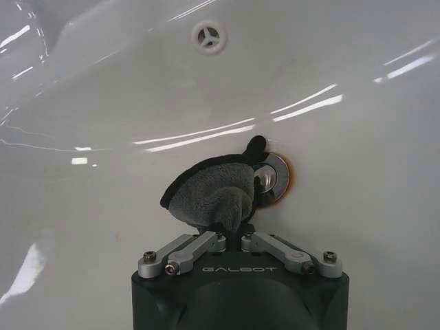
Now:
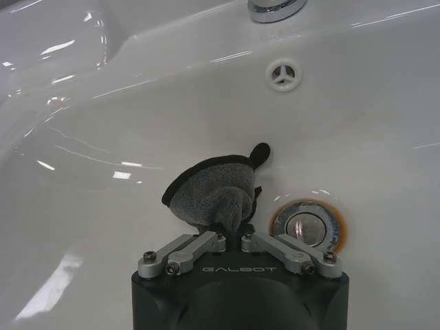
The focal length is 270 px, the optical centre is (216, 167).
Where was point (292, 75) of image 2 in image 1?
[217, 37]
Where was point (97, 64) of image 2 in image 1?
[41, 58]
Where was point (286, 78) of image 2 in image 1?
[212, 40]
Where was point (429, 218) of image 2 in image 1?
[363, 151]
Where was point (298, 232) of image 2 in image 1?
hidden
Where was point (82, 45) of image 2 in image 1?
[20, 41]
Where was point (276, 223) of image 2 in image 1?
hidden
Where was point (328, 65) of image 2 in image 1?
[247, 20]
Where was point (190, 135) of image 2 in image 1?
[141, 112]
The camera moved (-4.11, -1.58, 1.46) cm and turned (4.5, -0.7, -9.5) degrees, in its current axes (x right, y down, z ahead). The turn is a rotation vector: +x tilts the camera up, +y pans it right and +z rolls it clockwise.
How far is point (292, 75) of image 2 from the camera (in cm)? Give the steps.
Same point in image 1: (217, 37)
Lens distortion: small
Corrected for the turn = (217, 37) rotated by (-4.5, 0.7, 9.5) degrees = (239, 64)
Parallax in x = 239 - 292 = -53 px
Pixels from centre = 239 - 216 = 23 px
Depth = (focal length * move right - pixels from centre * move ahead) / parallax = (270 * (-4.11) - 23 * 1.46) / (-53) = (-1109.7 - 33.58) / (-53) = -1143.28 / (-53) = 21.6 cm
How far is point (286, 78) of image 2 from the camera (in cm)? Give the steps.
Same point in image 1: (212, 40)
Lens distortion: small
Corrected for the turn = (212, 40) rotated by (-4.5, 0.7, 9.5) degrees = (234, 66)
Parallax in x = 234 - 286 = -52 px
Pixels from centre = 234 - 216 = 18 px
Depth = (focal length * move right - pixels from centre * move ahead) / parallax = (270 * (-4.11) - 18 * 1.46) / (-52) = (-1109.7 - 26.28) / (-52) = -1135.98 / (-52) = 21.8 cm
